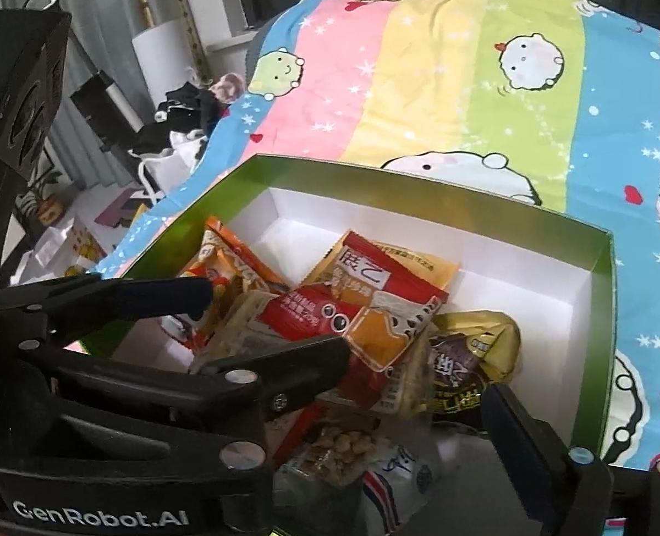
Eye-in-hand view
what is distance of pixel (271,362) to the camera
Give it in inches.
Its depth is about 3.4in.
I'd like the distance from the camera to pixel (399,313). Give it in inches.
Somewhere near 5.8in.
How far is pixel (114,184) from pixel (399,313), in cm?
My estimate is 195.9cm.
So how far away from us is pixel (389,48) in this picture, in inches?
The camera is 13.5in from pixel (389,48).
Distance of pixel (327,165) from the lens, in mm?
It's roughly 233mm from the lens.
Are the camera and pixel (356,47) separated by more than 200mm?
yes
